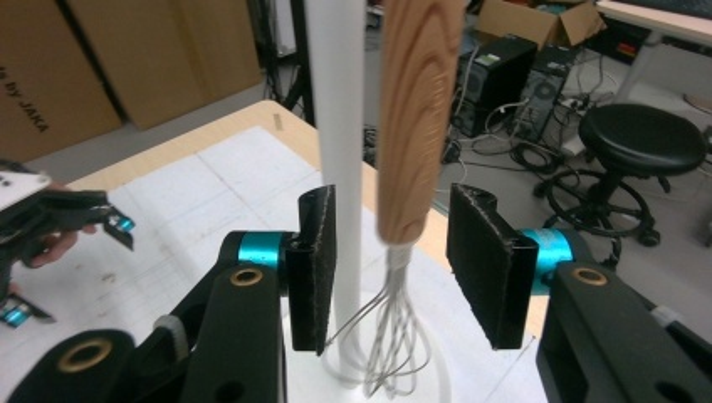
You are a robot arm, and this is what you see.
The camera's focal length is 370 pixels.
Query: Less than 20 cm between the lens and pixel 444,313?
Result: no
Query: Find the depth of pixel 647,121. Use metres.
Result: 1.077 m
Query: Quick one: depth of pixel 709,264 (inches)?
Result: 50.3 in
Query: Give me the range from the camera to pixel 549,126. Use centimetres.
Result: 184.1 cm
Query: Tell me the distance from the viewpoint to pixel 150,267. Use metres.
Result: 0.488 m
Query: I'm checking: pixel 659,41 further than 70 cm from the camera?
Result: yes
